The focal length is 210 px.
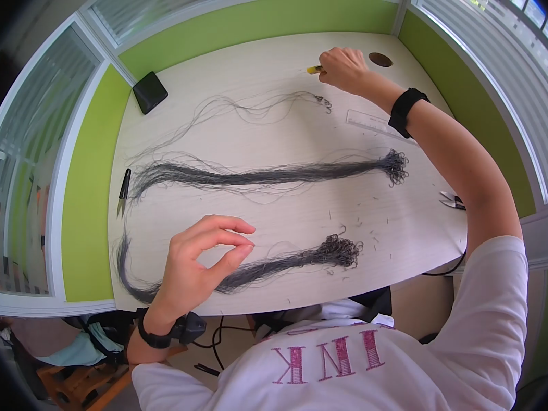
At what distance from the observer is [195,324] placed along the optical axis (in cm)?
25.1

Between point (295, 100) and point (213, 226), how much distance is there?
0.916 ft

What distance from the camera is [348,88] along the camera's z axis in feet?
0.856

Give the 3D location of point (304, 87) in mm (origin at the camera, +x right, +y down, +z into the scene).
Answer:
(58, -233, 364)

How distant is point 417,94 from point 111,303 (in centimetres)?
63.3

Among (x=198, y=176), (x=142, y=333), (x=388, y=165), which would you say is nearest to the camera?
(x=142, y=333)

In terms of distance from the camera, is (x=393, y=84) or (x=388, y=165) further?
(x=388, y=165)

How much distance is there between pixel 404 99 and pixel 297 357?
341 mm

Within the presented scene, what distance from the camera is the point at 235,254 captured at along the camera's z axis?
202mm

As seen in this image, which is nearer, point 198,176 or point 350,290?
point 350,290

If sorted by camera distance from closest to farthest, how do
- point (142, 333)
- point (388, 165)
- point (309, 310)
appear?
point (142, 333) → point (388, 165) → point (309, 310)

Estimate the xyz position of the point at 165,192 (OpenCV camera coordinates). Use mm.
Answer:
(-199, -24, 348)

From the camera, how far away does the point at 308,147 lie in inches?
13.18

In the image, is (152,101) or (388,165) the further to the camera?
(152,101)

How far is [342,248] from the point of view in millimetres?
286

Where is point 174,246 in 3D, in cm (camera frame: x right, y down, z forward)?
(-9.6, 4.0, 18.5)

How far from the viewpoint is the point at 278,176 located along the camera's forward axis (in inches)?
12.91

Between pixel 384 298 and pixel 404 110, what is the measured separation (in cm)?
45.2

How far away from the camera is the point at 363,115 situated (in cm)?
33.6

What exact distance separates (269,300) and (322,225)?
136 mm

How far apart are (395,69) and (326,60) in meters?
0.241

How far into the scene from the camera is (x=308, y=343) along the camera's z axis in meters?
0.221

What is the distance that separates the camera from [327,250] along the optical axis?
0.288 metres
